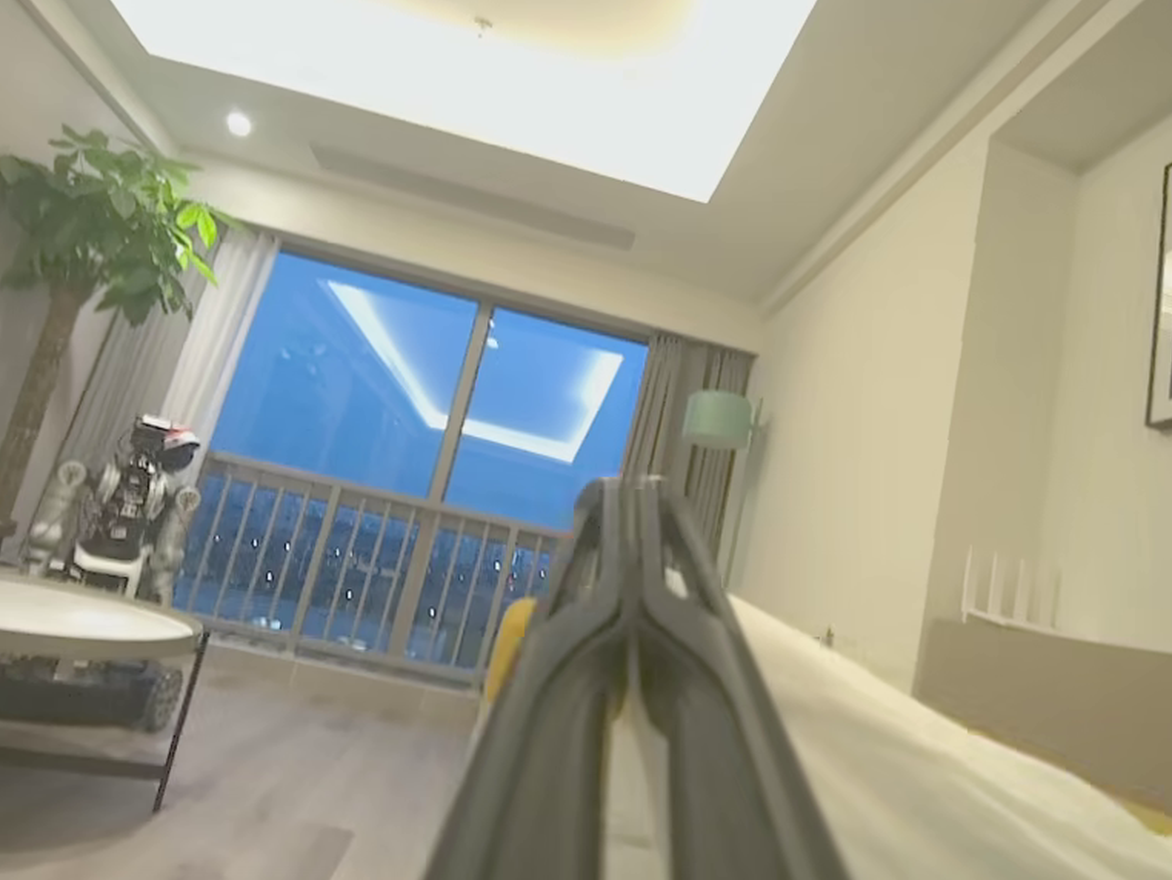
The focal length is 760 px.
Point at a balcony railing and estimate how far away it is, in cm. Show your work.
Position in the image: (339, 570)
Edges: (347, 658), (385, 493)
Span in the image = sqrt((385 - 347)**2 + (658 - 493)**2) = 169 px
True span ~ 68.8 cm
Distance = focal length * true span / span in the image = 760 * 68.8 / 169 = 309.4 cm
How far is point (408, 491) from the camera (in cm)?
334.3
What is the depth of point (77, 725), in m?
1.974
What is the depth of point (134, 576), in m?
2.132
